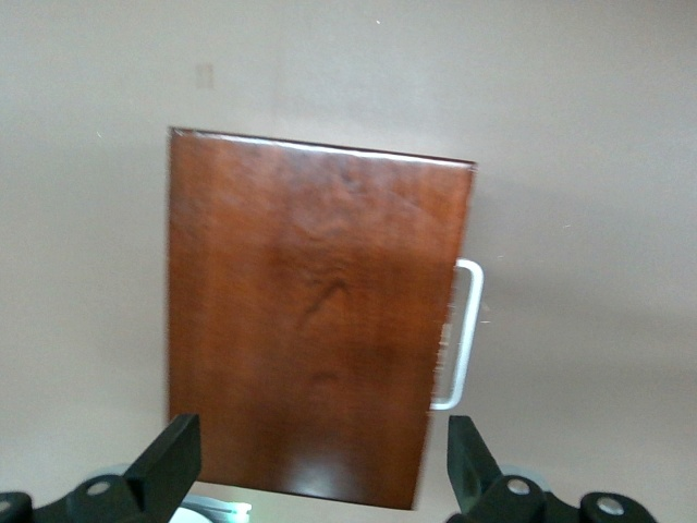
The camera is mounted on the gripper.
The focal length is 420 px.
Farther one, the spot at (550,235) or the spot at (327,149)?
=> Looks like the spot at (550,235).
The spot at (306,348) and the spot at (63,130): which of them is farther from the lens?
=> The spot at (63,130).
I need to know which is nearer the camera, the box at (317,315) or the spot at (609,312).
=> The box at (317,315), I think.
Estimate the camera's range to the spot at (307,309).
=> 37.8 cm or so.
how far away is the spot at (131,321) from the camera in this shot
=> 62.1 cm or so.
